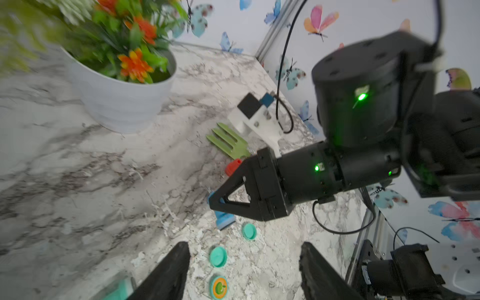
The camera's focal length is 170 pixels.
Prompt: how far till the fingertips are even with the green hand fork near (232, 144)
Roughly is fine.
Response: 11 in

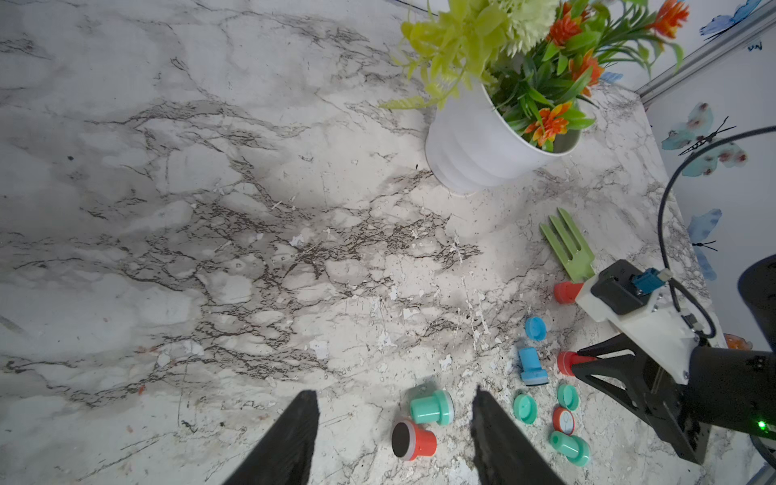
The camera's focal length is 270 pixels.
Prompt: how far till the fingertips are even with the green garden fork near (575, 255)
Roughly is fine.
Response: 11 in

